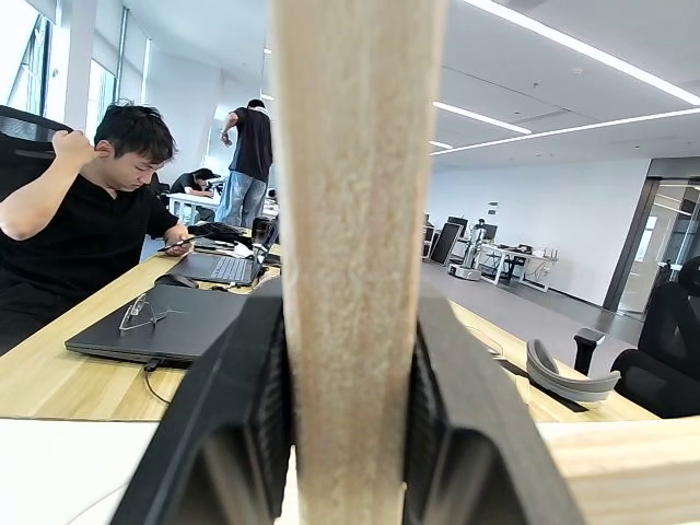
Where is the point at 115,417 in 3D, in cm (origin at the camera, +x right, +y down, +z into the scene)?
(-29.6, 18.8, 42.4)

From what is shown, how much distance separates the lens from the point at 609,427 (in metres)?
0.135

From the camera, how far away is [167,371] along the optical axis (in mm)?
535

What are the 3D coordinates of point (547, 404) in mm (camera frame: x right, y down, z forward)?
(408, 273, 678)

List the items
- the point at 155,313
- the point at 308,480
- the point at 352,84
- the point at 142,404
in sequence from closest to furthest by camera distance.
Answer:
1. the point at 352,84
2. the point at 308,480
3. the point at 142,404
4. the point at 155,313

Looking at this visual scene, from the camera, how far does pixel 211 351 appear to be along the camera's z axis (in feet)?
0.206

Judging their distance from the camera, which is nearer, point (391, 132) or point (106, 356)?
point (391, 132)

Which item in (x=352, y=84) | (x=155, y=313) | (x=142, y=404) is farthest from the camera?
(x=155, y=313)

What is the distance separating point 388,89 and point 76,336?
2.261 ft

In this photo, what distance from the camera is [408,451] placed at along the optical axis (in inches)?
2.59

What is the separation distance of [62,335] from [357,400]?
2.394 ft

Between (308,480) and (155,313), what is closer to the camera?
(308,480)

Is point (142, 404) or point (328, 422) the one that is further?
point (142, 404)

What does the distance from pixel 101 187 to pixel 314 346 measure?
1322 millimetres

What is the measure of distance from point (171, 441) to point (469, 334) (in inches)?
2.18

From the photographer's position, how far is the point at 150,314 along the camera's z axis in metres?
0.665

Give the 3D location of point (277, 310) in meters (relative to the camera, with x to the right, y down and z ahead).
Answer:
(-0.015, 0.009, 0.072)

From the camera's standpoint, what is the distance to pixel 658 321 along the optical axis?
1.226m

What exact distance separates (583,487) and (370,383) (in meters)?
0.101

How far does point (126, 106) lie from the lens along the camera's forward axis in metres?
1.057

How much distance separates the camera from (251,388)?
56mm

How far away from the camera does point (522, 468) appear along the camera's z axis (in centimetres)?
4.7

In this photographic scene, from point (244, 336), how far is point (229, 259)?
1.342 metres
